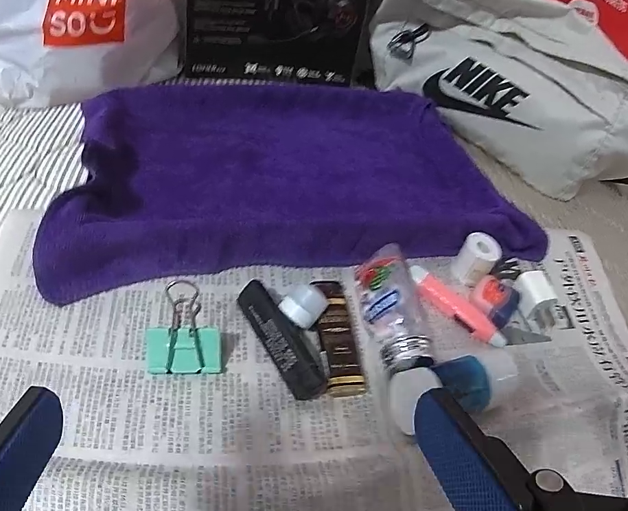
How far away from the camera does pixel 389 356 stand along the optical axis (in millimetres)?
238

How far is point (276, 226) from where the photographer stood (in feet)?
0.88

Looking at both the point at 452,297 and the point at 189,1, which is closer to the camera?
the point at 452,297

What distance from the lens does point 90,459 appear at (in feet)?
0.57

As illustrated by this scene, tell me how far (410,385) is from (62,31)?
1.395 ft

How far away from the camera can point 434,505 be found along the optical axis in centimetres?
18.8

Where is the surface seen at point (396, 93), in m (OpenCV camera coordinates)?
(0.097, -0.179, 0.441)

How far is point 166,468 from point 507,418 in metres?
0.20

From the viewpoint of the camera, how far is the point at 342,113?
17.03 inches

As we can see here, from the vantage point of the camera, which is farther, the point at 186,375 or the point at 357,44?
the point at 357,44

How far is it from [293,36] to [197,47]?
115 millimetres

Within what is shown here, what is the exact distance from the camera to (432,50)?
442mm

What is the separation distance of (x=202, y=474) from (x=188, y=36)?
452 mm

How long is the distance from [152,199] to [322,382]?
7.65 inches

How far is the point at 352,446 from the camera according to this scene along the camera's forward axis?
0.684 ft

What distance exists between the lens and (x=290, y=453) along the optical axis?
0.20m

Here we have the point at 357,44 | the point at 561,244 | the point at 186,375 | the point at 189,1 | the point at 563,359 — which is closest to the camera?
the point at 186,375

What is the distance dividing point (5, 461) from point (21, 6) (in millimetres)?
446

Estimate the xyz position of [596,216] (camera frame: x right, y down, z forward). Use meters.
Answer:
(0.361, -0.051, 0.444)

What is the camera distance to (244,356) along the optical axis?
239 mm

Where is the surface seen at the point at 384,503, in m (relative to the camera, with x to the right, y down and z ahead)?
(0.040, 0.123, 0.185)

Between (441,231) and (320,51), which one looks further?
(320,51)

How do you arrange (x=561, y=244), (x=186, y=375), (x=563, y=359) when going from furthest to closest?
1. (x=561, y=244)
2. (x=563, y=359)
3. (x=186, y=375)
